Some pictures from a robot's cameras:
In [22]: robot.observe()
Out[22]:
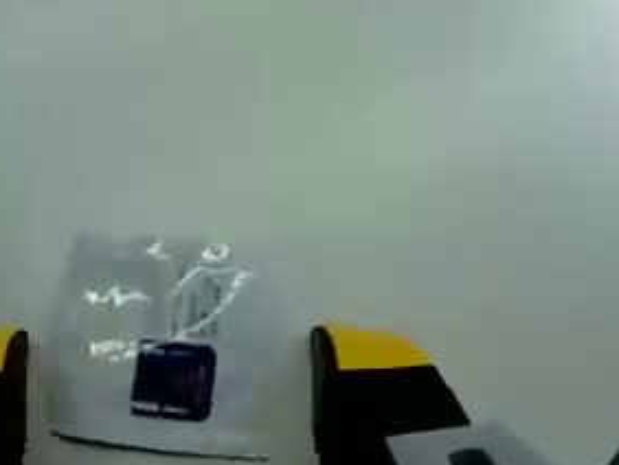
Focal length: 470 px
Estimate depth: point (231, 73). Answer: 16.6 centimetres
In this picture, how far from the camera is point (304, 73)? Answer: 17.2 centimetres
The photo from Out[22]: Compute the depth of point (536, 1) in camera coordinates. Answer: 22.9 centimetres
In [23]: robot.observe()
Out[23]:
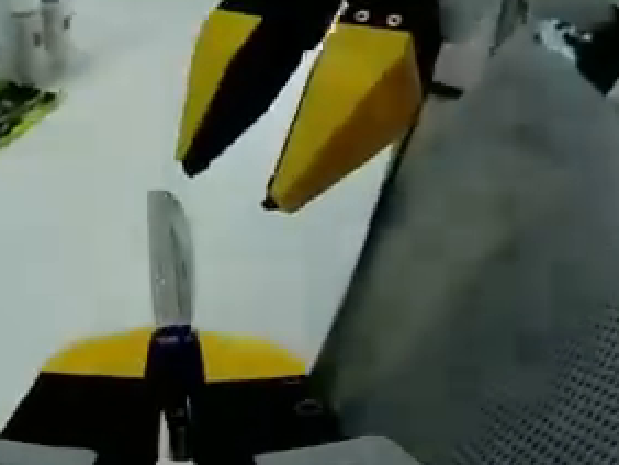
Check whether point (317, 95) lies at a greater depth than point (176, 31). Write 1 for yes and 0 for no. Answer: 0
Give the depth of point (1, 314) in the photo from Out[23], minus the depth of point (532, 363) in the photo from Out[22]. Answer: 6.7 centimetres
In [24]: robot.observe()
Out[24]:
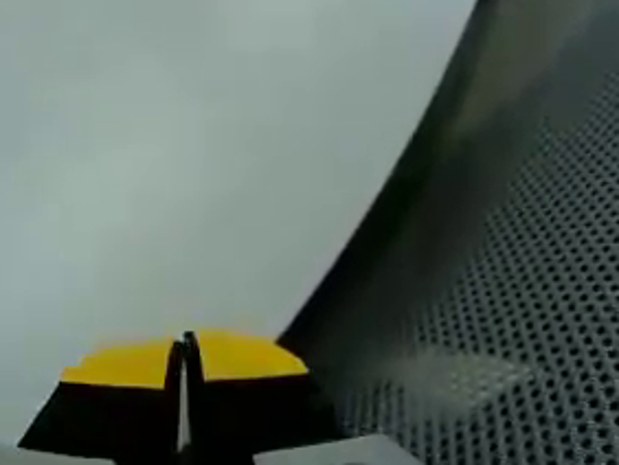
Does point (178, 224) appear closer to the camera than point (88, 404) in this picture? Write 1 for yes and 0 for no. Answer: 0
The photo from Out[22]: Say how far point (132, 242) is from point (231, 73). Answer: 7.5 centimetres
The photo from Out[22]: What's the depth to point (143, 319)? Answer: 12.8 centimetres
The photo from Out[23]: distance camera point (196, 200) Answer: 32.1 centimetres
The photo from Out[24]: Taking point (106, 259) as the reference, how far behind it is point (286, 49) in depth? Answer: 3.2 centimetres
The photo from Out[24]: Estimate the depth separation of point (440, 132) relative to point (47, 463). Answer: 12.0 centimetres
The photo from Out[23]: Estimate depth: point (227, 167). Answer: 35.7 centimetres
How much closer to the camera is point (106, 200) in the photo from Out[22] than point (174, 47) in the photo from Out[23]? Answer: 38.5 centimetres
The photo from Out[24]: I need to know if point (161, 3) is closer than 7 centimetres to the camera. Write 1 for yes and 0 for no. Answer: 0
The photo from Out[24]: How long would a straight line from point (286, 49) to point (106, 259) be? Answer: 10.4 centimetres
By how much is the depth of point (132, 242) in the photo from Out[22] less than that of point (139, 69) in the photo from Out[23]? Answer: 32.8 centimetres
